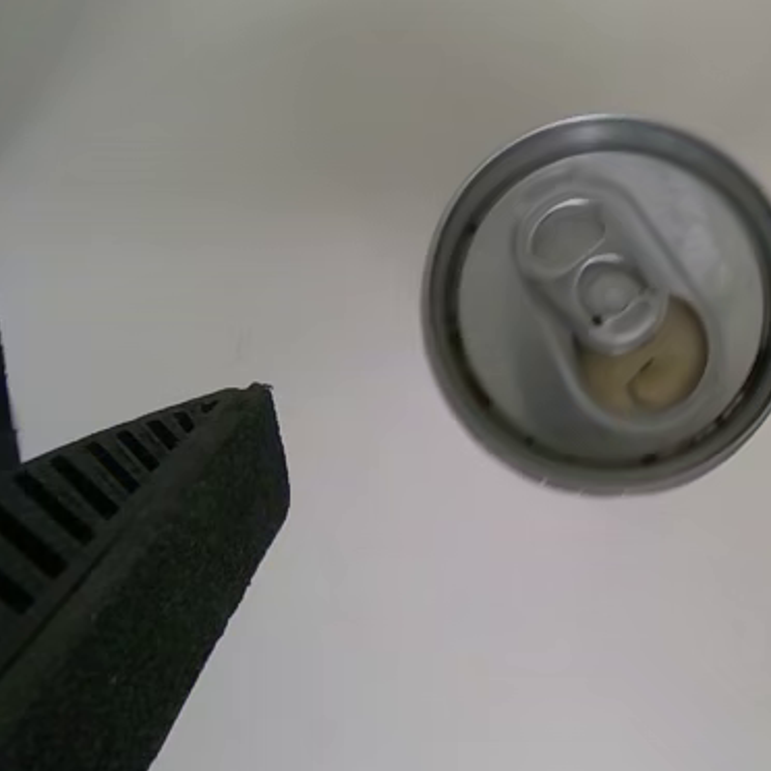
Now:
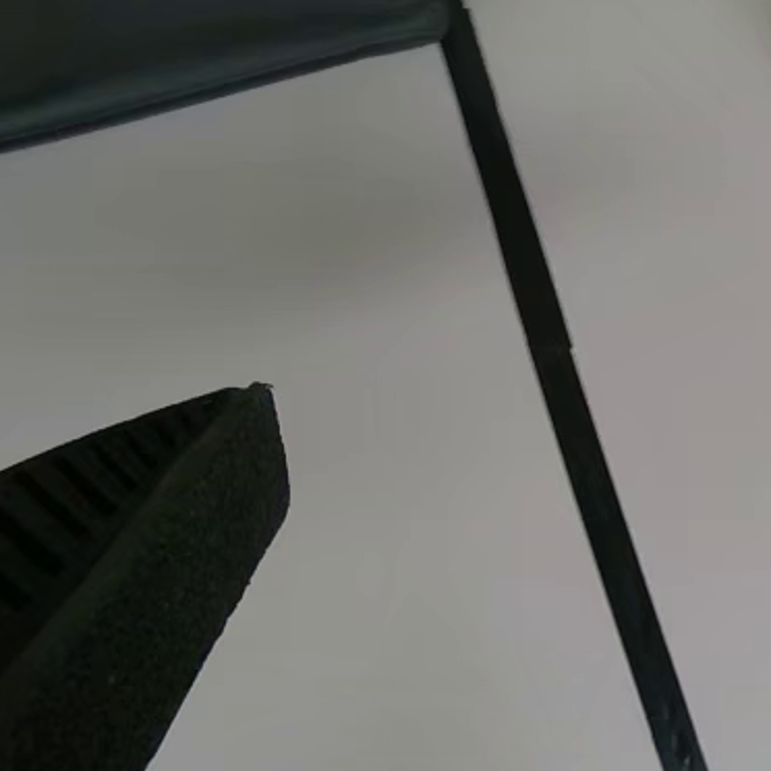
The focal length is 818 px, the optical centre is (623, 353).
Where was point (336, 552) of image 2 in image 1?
out of view
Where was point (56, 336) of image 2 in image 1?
out of view
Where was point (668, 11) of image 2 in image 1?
[294, 225]
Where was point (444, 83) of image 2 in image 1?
out of view
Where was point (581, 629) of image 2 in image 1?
out of view
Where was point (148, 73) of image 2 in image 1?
out of view
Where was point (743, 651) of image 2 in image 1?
out of view
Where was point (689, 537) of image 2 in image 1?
out of view
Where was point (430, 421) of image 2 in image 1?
out of view
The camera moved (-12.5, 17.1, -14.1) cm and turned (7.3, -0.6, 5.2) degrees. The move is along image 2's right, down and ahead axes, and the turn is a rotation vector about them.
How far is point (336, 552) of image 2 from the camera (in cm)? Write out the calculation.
In image 1: out of view, so can't triangulate
Estimated depth ≈ 34.3 cm
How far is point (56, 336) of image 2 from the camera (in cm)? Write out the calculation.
In image 1: out of view, so can't triangulate
Estimated depth ≈ 35.5 cm
